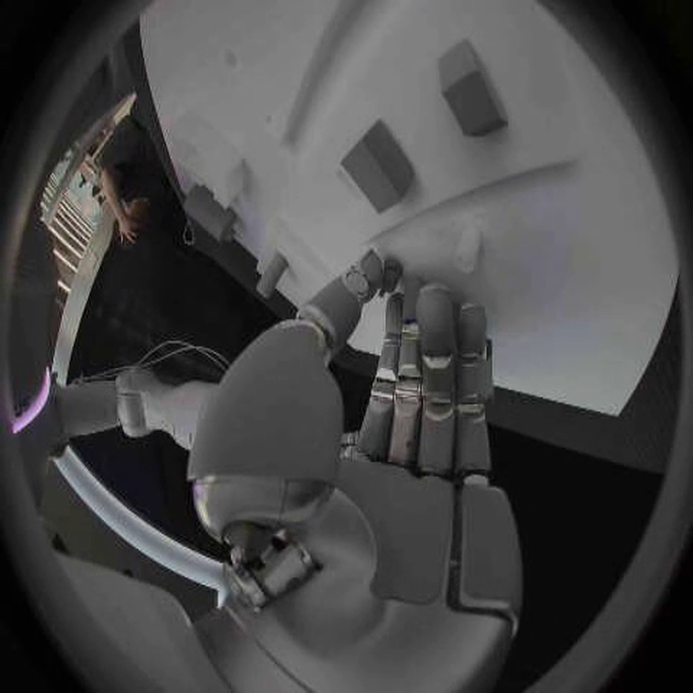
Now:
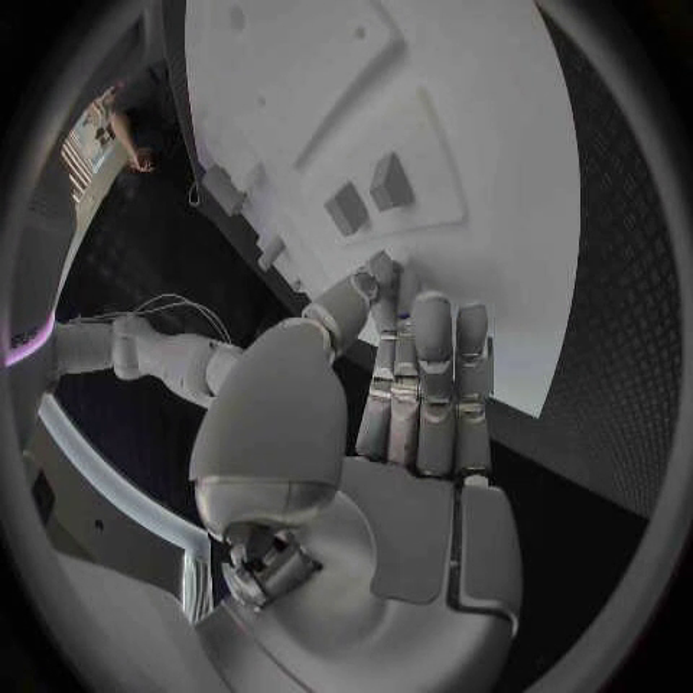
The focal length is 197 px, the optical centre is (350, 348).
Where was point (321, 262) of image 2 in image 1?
[334, 272]
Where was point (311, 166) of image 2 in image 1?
[308, 132]
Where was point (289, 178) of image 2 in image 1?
[280, 165]
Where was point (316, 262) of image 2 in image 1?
[328, 273]
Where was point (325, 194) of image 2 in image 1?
[333, 168]
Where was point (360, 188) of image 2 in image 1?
[393, 131]
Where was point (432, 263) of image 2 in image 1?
[506, 238]
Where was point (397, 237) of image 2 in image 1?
[452, 206]
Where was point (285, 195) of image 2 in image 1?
[278, 194]
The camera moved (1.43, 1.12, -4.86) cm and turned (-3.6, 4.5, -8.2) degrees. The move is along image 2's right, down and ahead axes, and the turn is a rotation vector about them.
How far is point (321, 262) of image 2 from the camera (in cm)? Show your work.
In image 1: (334, 272)
Lens distortion: too large to triangulate
Depth ≈ 21.7 cm
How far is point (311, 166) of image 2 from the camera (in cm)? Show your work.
In image 1: (308, 132)
Lens distortion: too large to triangulate
Depth ≈ 11.5 cm
